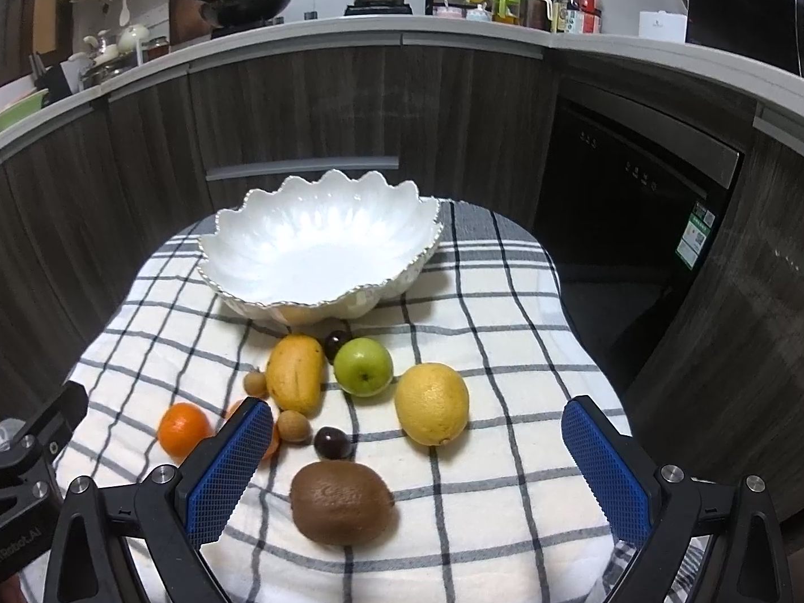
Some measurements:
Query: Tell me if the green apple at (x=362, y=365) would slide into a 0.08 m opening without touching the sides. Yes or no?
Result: Yes
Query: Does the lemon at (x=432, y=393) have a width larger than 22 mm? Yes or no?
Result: Yes
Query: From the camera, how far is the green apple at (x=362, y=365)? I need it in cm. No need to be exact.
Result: 26 cm
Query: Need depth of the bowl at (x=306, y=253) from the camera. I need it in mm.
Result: 438 mm
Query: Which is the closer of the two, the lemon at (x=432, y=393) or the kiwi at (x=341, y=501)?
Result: The kiwi
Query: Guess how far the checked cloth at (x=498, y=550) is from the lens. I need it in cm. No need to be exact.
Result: 18 cm
